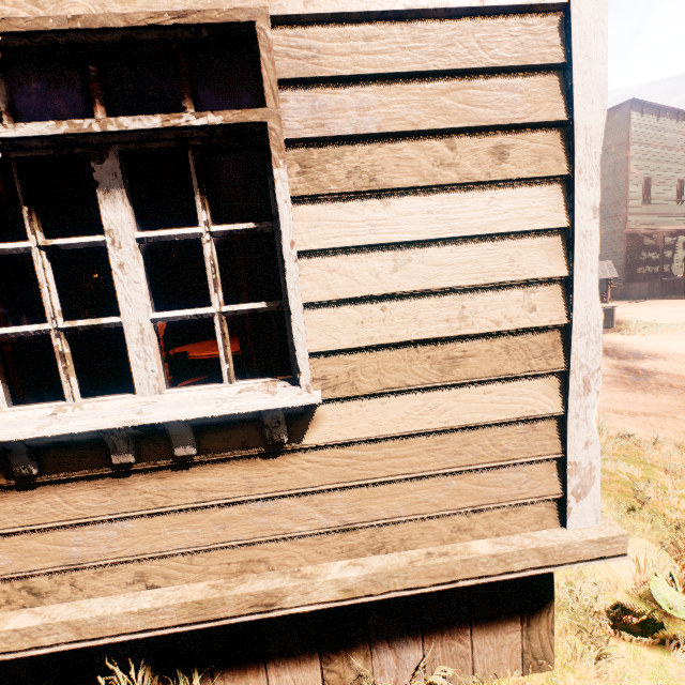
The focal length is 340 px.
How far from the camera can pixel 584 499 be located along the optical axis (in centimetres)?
169

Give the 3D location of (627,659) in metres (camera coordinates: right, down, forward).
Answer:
(1.69, 1.88, 2.03)

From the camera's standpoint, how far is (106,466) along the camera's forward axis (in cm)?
148

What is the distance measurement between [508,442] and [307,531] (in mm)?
1042

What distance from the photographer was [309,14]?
129 cm

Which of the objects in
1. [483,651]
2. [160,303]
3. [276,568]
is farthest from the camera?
[160,303]

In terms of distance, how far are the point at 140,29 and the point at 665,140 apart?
3085 cm

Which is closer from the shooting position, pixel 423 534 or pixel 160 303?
pixel 423 534

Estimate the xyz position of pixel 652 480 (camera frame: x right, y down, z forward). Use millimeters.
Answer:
(3276, 1454, 3621)

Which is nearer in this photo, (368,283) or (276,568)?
(368,283)

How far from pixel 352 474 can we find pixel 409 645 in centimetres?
116

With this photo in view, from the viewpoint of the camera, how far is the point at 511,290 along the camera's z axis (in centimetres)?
153

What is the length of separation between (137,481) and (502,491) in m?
1.70

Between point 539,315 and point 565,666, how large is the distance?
6.94 ft

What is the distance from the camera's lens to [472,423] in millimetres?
1595

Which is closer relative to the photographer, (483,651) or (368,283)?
(368,283)

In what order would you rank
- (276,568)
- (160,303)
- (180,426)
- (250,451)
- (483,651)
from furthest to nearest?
(160,303), (483,651), (276,568), (250,451), (180,426)

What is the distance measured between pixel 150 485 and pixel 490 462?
5.14ft

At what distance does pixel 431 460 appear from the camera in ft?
5.29

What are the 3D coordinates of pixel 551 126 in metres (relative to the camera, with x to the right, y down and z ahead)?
(0.88, -0.91, 1.44)

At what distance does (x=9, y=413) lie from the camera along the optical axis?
1437 millimetres

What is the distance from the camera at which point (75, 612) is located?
151 centimetres

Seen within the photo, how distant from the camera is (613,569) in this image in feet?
8.62
